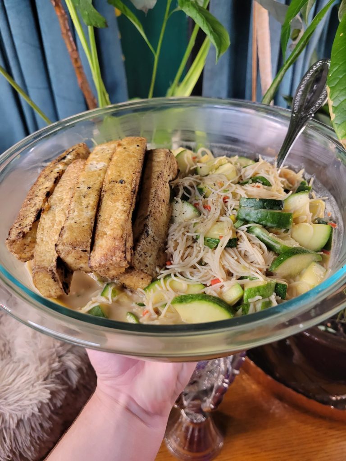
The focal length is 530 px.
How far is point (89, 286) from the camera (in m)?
0.394
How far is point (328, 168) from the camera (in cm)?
44.8
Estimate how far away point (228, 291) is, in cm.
37.5
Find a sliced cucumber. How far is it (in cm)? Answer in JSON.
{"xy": [201, 308], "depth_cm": 35.5}
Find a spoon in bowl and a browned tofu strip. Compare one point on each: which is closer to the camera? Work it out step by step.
Spoon in bowl: at (305, 105), depth ≈ 44.8 cm
Browned tofu strip: at (118, 209), depth ≈ 37.9 cm
Comparison: 37.9 < 44.8
Closer to the camera: browned tofu strip
